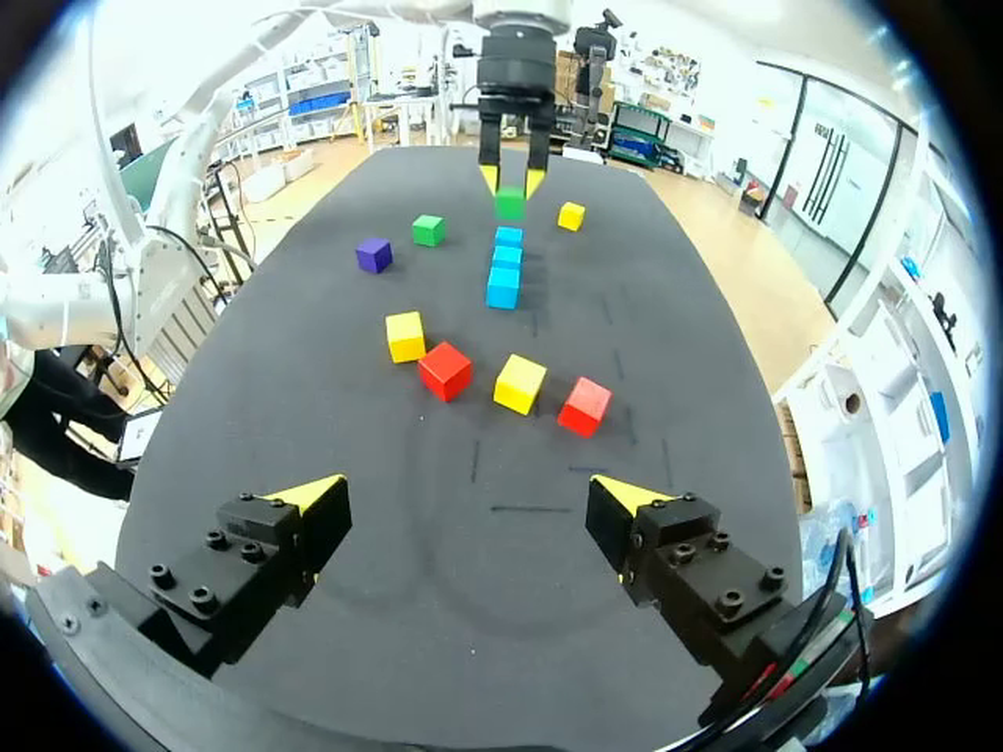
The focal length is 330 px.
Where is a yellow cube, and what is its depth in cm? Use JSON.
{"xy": [521, 379], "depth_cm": 24.7}
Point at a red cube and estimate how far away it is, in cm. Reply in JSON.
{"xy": [583, 411], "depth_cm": 23.3}
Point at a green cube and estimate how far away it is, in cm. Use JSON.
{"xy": [430, 227], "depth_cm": 38.2}
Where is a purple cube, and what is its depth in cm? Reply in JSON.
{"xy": [373, 254], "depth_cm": 34.4}
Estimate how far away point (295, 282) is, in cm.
35.7
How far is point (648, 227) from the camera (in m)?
0.483
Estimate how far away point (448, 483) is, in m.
0.227
